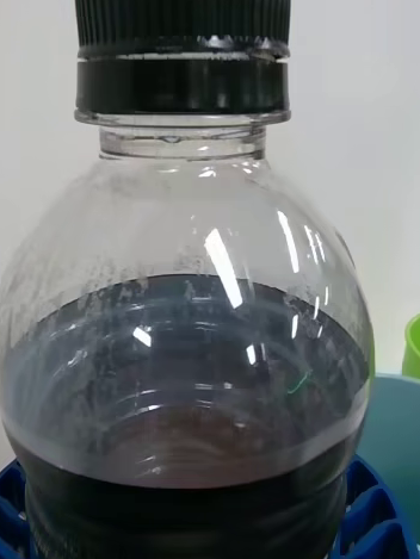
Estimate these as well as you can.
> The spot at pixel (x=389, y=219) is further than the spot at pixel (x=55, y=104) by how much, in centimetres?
around 22.2 cm
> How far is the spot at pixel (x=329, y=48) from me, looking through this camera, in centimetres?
around 35.5 cm
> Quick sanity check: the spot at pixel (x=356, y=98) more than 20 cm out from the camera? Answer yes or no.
yes
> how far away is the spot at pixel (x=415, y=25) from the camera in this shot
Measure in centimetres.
around 41.0 cm
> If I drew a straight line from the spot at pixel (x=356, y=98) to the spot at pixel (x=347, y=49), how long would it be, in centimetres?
around 4.0 cm
